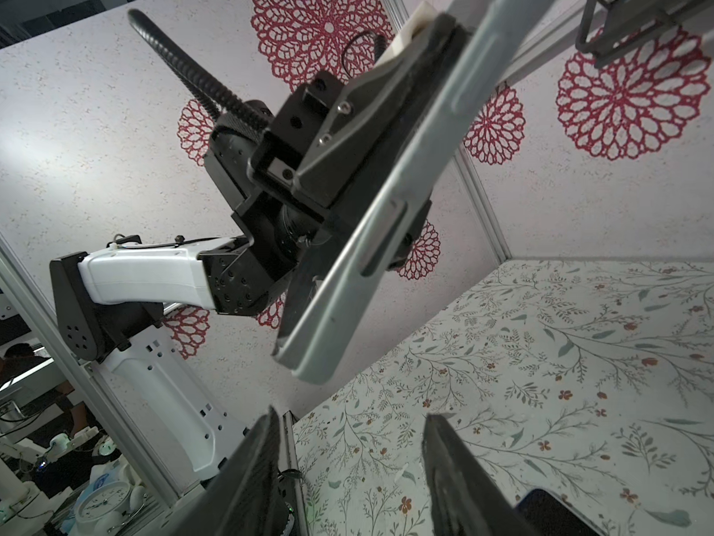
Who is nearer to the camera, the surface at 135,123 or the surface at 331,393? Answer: The surface at 135,123.
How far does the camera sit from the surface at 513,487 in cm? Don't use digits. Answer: Thirty-four centimetres.
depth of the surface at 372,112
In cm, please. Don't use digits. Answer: Twelve centimetres.
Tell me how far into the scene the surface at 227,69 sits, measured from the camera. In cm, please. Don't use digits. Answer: Sixty-eight centimetres.
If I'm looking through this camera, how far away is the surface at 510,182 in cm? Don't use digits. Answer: Seventy-eight centimetres.
